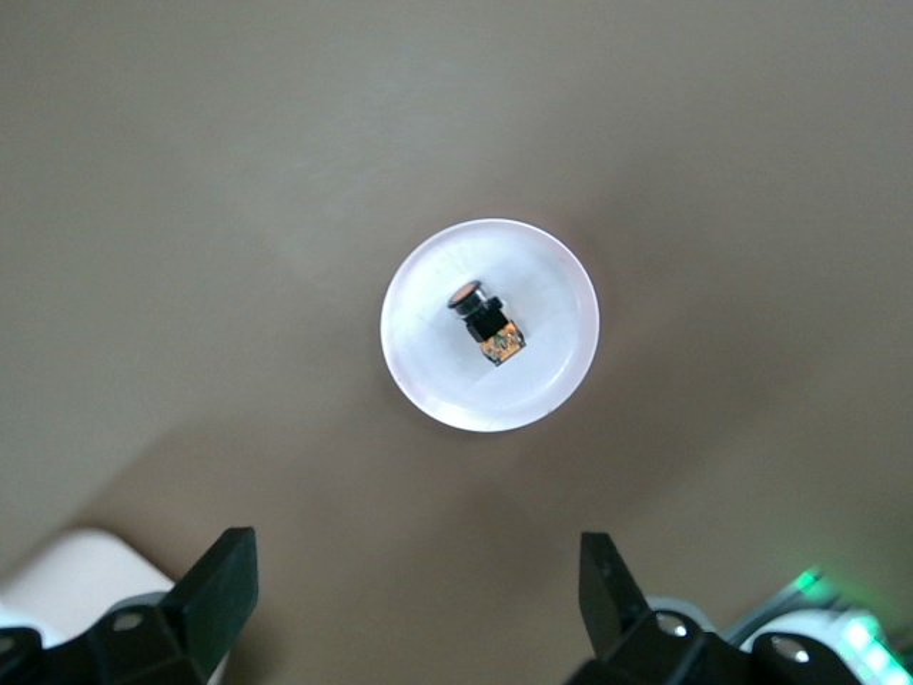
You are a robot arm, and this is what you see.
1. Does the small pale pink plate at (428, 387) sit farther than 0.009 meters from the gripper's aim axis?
Yes.
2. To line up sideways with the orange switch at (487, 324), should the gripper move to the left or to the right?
right
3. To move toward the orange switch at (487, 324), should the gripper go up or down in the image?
up
